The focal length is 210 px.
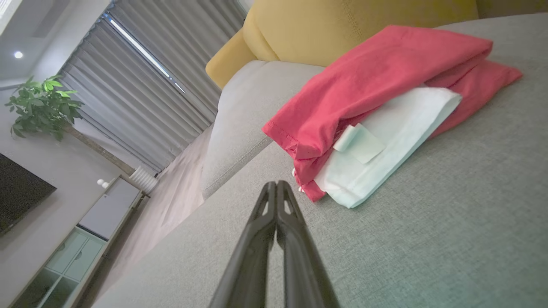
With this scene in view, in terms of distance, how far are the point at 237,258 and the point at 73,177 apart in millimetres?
3505

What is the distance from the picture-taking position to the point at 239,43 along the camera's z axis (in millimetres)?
2385

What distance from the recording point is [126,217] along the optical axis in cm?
240.5

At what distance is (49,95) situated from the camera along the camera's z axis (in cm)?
242.0

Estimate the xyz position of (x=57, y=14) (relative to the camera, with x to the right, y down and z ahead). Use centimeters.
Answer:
(-279.9, -202.5, 250.8)

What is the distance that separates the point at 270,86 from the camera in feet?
2.594

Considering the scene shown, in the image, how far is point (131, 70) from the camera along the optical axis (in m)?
3.109

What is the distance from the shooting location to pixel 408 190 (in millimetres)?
163

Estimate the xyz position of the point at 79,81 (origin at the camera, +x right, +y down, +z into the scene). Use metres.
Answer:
(-2.930, -1.351, 3.060)

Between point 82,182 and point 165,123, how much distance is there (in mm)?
1468

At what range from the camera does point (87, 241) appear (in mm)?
1926

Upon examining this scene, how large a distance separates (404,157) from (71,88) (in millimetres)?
4484

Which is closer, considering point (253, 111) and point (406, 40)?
point (406, 40)

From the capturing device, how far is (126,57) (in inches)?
119.05

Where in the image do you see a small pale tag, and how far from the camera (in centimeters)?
[360, 143], 19.1 centimeters

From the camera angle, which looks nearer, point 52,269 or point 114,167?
point 52,269

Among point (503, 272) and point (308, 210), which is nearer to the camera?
point (503, 272)

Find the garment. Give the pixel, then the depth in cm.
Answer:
(376,81), 19.9 cm

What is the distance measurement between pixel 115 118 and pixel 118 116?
63 mm
